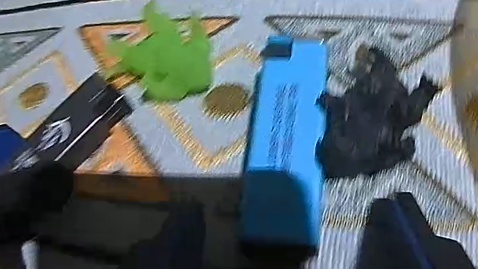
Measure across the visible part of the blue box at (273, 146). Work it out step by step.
Real span ~ 2.2 cm
Endpoints: (245, 144), (316, 150)
Apparent span = sqrt((316 - 245)**2 + (150 - 144)**2) = 71 px
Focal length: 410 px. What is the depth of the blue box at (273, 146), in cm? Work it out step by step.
Depth = focal length * real span / apparent span = 410 * 2.2 / 71 = 12.7 cm
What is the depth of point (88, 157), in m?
0.147
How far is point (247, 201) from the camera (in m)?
0.118
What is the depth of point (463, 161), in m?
0.131
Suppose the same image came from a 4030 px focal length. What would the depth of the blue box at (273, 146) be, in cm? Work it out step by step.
Depth = focal length * real span / apparent span = 4030 * 2.2 / 71 = 124.9 cm
